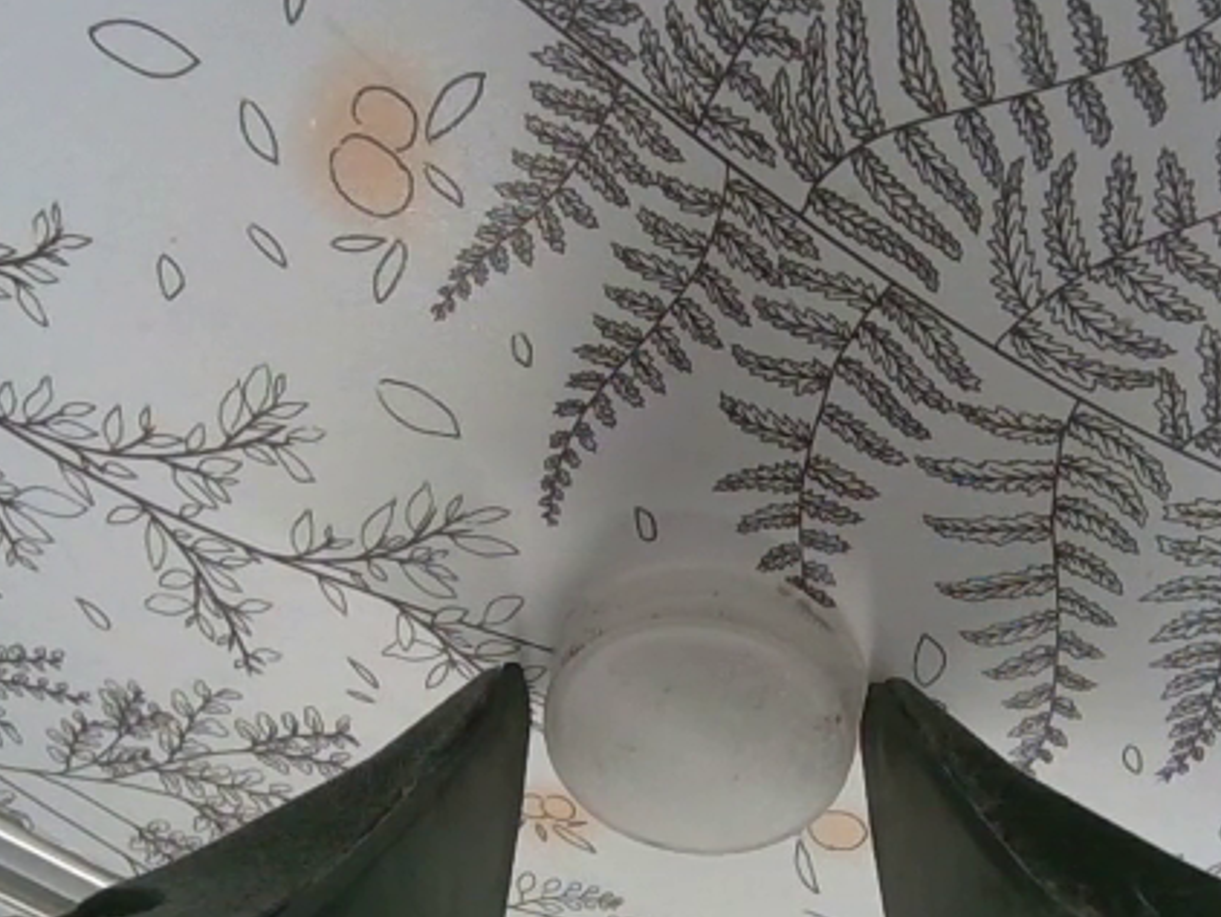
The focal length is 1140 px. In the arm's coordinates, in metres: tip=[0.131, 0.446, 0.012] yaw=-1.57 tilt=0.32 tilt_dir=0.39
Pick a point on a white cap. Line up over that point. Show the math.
White cap: at (704, 713)
Going straight down, the gripper lands at: (689, 694)
Error right in the image ≈ 0.003 m
Error up in the image ≈ 0.007 m
Image right, in the arm's axes = (cos(yaw), sin(yaw)) = (cos(-1.57), sin(-1.57)) = (0.001, -1.000)
Image up, in the arm's axes = (-sin(yaw), cos(yaw)) = (1.000, 0.001)
Move = error right × image right + error up × image up = 0.003 × (0.001, -1.000) + 0.007 × (1.000, 0.001) = (0.007, -0.003) m
Goal = tip + move = (0.131, 0.446) + (0.007, -0.003) = (0.138, 0.443) m
Length of the move = √(0.007² + (-0.003)²) = 0.008 m
Lined up before the move (within 0.02 m)? 0.008 < 0.02, so yes
